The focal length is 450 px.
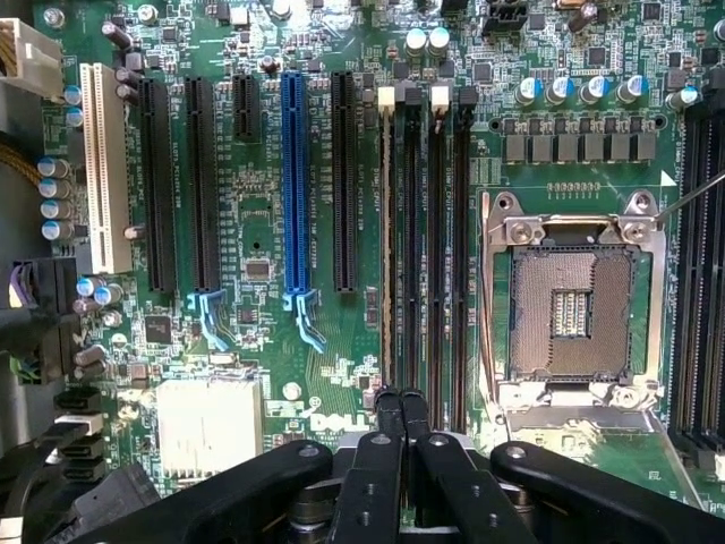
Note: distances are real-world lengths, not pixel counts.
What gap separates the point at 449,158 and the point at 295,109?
0.218 ft

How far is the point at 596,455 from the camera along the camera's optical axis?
19.1 centimetres

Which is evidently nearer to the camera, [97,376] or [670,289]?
[670,289]

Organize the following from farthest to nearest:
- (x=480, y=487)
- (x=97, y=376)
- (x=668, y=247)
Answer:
(x=97, y=376) → (x=668, y=247) → (x=480, y=487)

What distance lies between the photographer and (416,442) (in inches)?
4.53

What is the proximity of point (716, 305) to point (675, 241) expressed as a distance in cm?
3.1

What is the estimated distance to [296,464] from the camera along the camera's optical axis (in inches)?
3.78

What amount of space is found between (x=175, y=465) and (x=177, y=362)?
4.6 centimetres

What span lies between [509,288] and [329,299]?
0.08 metres

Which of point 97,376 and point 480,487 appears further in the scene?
point 97,376

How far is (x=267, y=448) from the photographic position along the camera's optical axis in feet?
0.67

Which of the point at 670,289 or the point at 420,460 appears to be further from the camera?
the point at 670,289

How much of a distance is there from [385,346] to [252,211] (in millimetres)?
83

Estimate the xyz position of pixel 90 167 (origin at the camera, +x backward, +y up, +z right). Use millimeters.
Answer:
(-182, 45, -112)

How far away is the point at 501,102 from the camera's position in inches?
7.25

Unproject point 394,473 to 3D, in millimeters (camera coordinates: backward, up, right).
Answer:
(-92, -41, 7)

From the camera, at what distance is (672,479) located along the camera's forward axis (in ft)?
0.62

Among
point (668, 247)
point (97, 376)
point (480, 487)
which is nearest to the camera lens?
point (480, 487)

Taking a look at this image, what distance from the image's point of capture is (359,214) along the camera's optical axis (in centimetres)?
19.2

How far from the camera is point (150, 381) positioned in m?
0.21

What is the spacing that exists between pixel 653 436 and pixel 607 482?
121 millimetres

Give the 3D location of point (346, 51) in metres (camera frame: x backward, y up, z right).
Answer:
(-0.187, 0.095, -0.007)

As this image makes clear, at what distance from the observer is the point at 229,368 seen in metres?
0.20
